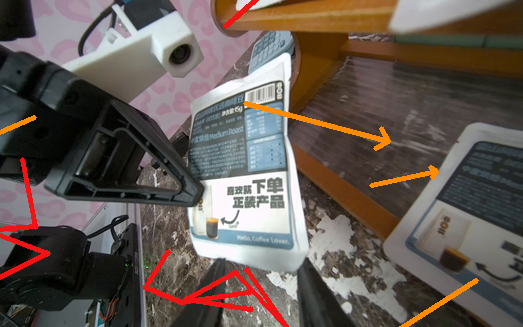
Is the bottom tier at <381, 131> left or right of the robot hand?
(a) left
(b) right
(b) right
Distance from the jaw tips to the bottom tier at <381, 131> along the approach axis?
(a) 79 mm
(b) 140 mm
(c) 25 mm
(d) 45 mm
(b) 140 mm
